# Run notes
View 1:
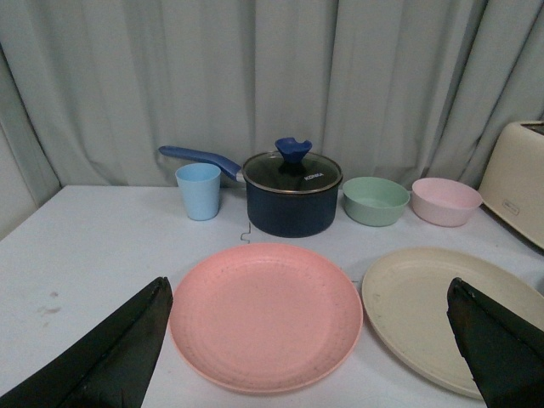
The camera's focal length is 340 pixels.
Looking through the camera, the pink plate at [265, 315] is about 42.1 cm away.
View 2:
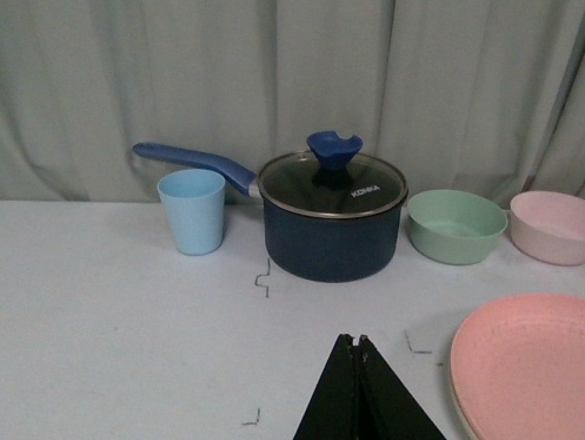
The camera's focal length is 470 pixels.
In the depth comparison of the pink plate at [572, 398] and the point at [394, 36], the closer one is the pink plate at [572, 398].
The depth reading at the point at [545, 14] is 51.2 cm.
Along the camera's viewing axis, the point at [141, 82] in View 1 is 56.7 cm out.
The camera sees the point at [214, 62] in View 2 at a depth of 54.0 cm.
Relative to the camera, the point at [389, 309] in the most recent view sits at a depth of 48.4 cm.
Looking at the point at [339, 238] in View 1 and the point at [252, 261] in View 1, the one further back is the point at [339, 238] in View 1.
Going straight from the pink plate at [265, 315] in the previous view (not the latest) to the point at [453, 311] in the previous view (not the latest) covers 34.5 cm.
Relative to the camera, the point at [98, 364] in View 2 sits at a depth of 42.1 cm.
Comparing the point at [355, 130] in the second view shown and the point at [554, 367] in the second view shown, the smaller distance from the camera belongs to the point at [554, 367] in the second view shown.
